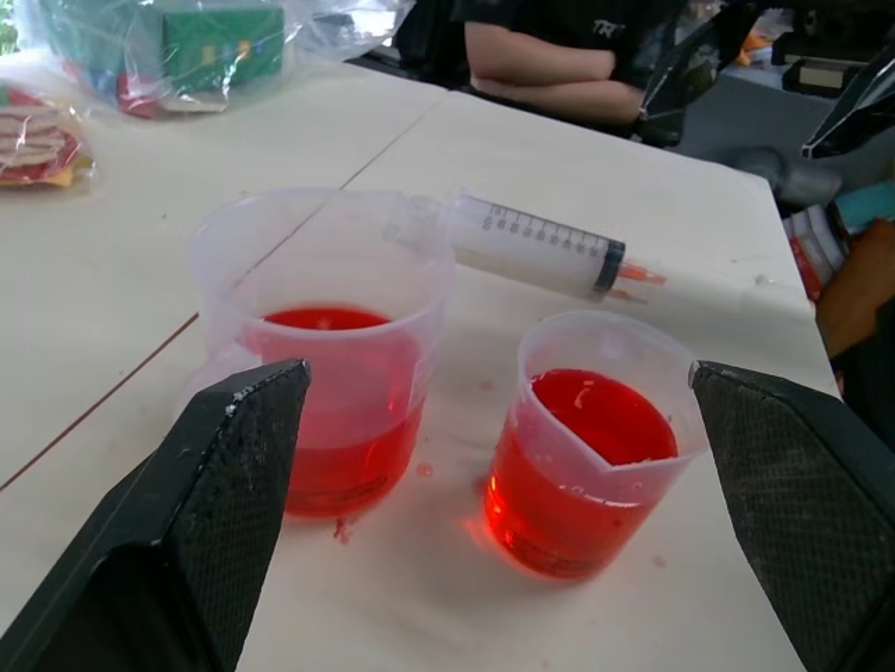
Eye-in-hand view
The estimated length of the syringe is 158 mm.
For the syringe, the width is 45 mm.
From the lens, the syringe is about 385 mm away.
